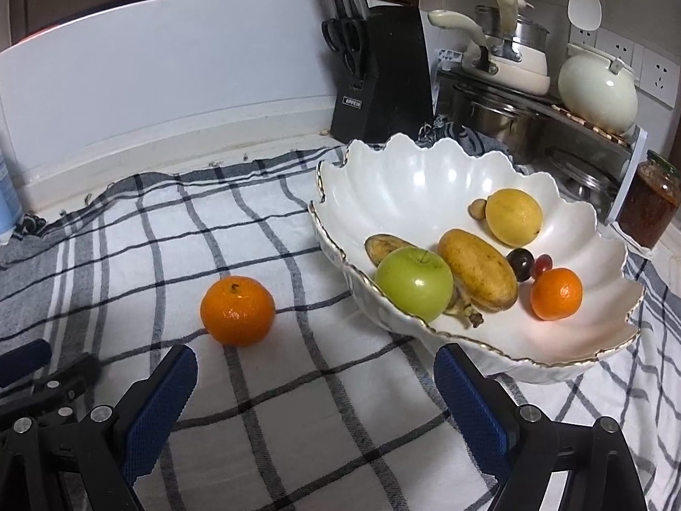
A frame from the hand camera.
the knife block/the scalloped white bowl farther from lens: the knife block
measured depth of the loose orange: 0.184 meters
gripper opening for the loose orange: 0.046 meters
the green apple depth estimate: 0.173 meters
